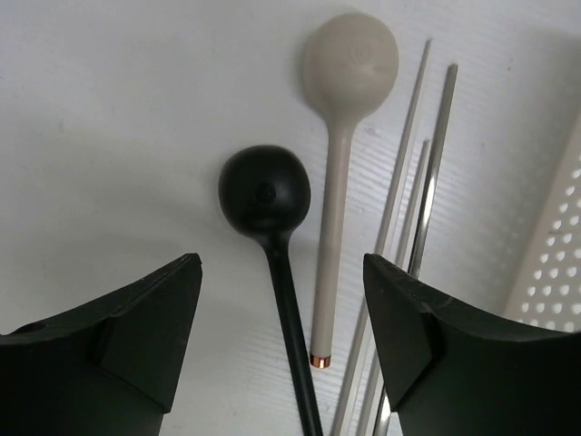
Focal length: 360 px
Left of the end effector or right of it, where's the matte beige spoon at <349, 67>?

To grasp the matte beige spoon at <349, 67>, the jaws have to slide right.

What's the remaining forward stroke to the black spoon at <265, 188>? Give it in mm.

The forward offset of the black spoon at <265, 188> from the gripper's fingertips along the tool axis is 31 millimetres.

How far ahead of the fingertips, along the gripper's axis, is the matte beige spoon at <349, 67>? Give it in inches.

Counting only the direction the gripper points, the matte beige spoon at <349, 67> is ahead of the jaw tips by 2.8 inches.

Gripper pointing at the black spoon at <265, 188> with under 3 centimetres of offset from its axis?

Yes.

